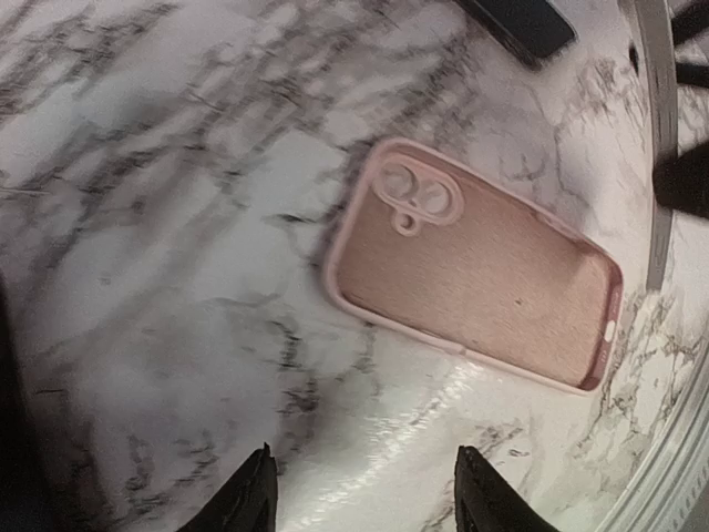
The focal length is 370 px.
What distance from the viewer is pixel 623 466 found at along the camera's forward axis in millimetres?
171

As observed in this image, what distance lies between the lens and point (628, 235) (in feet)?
0.63

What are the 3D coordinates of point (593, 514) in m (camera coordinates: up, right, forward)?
(-0.144, 0.139, 0.162)

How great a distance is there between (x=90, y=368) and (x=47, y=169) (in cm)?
9.0

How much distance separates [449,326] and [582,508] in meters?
0.14

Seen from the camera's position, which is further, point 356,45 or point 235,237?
point 356,45

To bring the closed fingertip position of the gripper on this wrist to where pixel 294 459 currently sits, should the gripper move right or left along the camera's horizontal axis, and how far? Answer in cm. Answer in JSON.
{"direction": "left", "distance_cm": 2.7}

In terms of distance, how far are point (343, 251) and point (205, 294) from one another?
57 mm

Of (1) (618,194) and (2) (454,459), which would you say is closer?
(2) (454,459)

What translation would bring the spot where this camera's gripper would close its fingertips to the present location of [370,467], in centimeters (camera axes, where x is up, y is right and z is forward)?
(-2.6, 0.3, 4.6)

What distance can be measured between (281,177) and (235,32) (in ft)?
0.28

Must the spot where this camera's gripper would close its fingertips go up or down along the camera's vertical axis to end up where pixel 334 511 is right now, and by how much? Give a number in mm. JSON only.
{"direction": "down", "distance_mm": 45}

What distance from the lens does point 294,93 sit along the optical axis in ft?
0.50

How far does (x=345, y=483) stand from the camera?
0.14m

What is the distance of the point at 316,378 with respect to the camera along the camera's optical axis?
0.14 meters

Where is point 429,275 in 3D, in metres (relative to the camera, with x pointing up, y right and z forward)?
(-0.001, 0.028, 0.155)

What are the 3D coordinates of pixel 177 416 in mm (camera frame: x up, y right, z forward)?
(-55, -70, 125)

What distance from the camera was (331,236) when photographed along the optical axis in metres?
0.15

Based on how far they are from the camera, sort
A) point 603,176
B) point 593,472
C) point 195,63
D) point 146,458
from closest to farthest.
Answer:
1. point 146,458
2. point 195,63
3. point 593,472
4. point 603,176

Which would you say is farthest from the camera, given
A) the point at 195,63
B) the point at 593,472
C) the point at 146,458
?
the point at 593,472

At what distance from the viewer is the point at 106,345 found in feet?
0.40

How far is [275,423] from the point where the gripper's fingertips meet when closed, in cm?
5.3

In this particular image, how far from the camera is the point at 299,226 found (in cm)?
14.5

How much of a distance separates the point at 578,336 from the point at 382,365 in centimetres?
10.8

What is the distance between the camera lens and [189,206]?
5.35 inches

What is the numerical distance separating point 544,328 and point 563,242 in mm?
47
